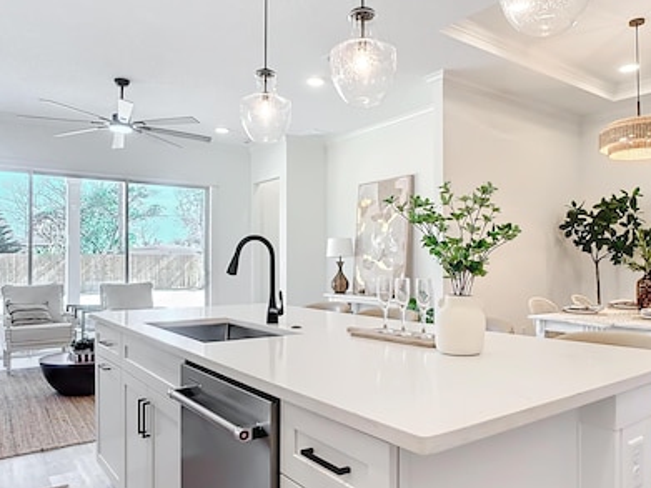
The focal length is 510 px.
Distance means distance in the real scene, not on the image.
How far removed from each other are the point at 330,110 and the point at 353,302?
2211mm

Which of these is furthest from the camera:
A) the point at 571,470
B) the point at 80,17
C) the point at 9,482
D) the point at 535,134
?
the point at 535,134

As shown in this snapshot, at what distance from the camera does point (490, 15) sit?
12.5ft

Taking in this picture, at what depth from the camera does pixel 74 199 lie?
6.81m

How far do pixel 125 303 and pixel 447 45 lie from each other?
14.5ft

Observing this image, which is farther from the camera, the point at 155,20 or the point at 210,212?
the point at 210,212

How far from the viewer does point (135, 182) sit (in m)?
7.16

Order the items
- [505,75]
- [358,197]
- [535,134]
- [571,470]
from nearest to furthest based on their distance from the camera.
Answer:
[571,470]
[505,75]
[535,134]
[358,197]

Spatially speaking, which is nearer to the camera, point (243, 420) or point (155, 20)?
point (243, 420)

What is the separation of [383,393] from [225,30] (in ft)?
11.3

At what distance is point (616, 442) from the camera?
118 cm

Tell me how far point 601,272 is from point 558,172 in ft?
4.26

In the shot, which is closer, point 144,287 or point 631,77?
point 631,77

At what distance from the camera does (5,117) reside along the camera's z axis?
247 inches

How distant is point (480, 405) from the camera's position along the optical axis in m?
1.00

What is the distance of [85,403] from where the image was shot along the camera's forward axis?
4301 millimetres

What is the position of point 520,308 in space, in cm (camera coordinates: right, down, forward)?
(207, 69, 533)

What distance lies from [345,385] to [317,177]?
6.22 metres

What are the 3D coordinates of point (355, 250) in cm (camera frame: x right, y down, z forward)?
(39, 9, 647)

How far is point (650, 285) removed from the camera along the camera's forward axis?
3936 millimetres

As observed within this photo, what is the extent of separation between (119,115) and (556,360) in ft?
14.4

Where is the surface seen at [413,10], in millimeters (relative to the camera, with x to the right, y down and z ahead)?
(598, -1555, 3478)

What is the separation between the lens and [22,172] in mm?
6466
